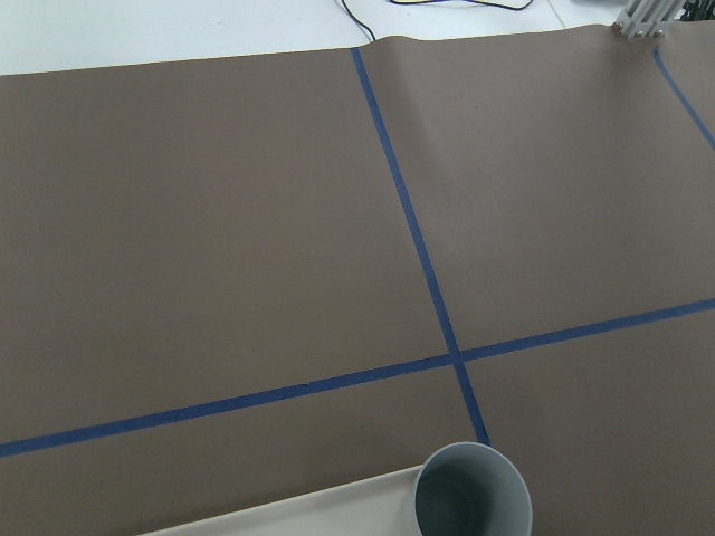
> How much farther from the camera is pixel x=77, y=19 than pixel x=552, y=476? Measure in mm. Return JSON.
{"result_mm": 324}
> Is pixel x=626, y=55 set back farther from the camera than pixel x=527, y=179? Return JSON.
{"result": true}
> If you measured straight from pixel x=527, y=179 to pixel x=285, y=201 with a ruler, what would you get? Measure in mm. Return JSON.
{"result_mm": 261}
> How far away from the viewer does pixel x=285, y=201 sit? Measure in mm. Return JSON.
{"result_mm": 515}
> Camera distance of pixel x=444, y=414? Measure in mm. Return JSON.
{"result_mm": 434}
